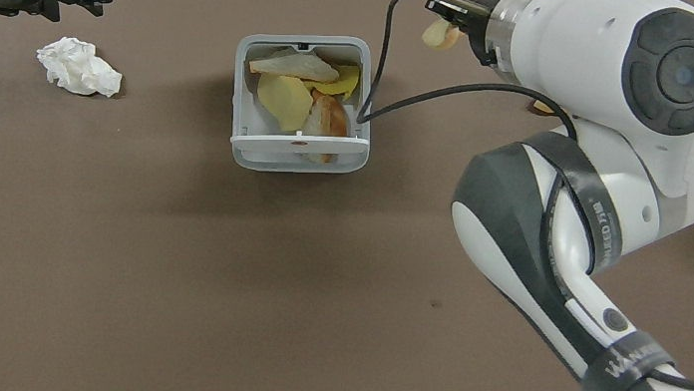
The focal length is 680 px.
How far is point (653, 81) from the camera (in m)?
0.38
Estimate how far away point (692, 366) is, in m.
0.85
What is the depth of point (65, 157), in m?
0.87
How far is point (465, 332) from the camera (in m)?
0.85
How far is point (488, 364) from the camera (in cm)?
84.4
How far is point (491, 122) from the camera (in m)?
0.89
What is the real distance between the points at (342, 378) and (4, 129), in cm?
52.5
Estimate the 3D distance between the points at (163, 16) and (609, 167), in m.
0.62
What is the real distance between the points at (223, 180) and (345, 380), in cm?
28.9
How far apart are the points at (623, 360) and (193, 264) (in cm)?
57.7
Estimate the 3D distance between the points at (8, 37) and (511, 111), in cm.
65.9
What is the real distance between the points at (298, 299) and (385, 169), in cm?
19.6
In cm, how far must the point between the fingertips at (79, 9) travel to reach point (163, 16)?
19.7
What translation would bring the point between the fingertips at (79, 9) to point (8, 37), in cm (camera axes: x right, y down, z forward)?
-15.6, 0.9, 18.5
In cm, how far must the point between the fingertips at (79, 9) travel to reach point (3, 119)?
25.2
